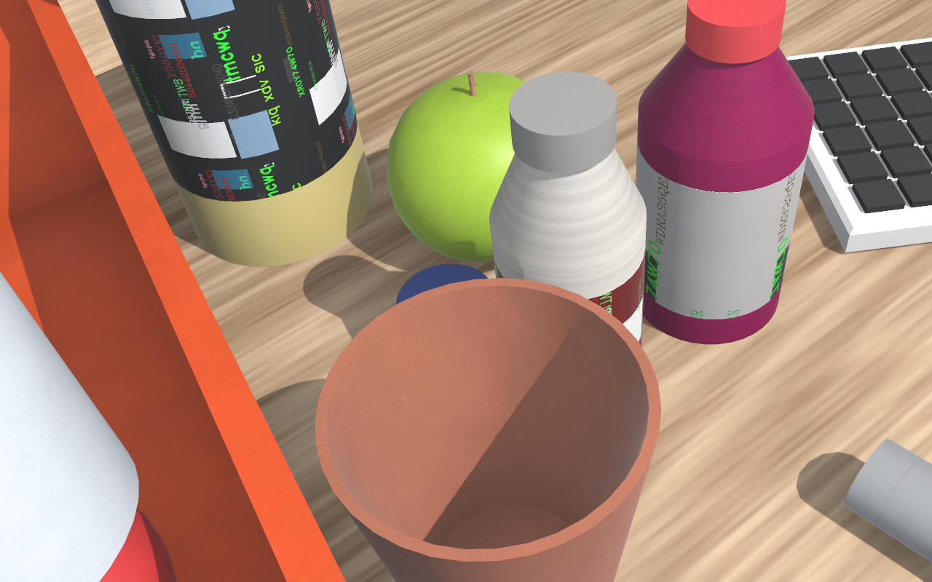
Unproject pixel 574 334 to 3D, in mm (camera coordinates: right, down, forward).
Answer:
(31, 12, 267)

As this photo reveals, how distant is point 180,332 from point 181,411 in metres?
0.14

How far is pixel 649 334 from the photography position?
0.38m

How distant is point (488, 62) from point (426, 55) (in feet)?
0.12

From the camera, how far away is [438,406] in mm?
292

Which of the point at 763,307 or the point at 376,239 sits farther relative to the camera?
the point at 376,239

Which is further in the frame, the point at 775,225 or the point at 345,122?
the point at 345,122

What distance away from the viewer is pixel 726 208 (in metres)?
0.32

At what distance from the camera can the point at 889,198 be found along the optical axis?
15.57 inches

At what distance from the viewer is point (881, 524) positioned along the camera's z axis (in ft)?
0.99

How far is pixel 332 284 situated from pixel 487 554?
22.7 centimetres

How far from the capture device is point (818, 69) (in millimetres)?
462

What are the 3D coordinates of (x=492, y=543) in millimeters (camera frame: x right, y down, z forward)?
(9, 86, 321)

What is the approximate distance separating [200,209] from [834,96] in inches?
11.71

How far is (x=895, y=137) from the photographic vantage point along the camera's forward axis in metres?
0.42

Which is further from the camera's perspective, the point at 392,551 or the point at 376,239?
the point at 376,239

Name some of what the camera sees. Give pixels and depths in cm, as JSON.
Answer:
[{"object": "cup", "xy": [491, 434], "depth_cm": 30.7}]

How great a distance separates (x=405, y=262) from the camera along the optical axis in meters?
0.42
